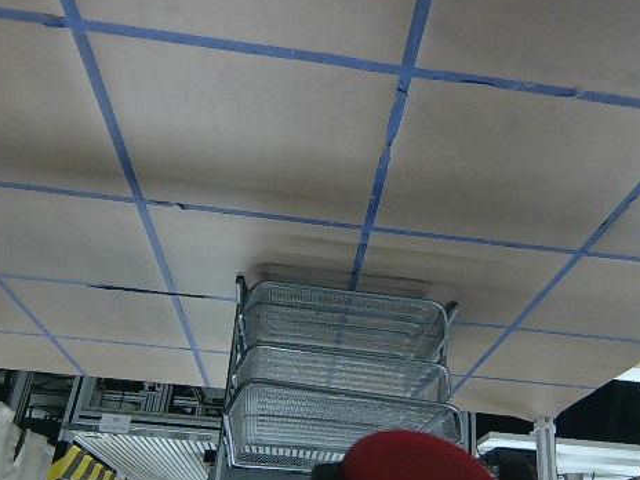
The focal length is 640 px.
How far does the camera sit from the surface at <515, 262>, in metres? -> Around 0.727 metres.
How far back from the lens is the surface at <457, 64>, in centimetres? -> Around 47.0 centimetres.
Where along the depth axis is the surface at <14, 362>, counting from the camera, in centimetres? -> Around 127.3 centimetres.
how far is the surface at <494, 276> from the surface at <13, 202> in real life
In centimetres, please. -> Around 54.8 centimetres.
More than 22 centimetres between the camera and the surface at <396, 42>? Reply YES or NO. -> YES.
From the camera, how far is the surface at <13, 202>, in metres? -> Around 0.719 metres.
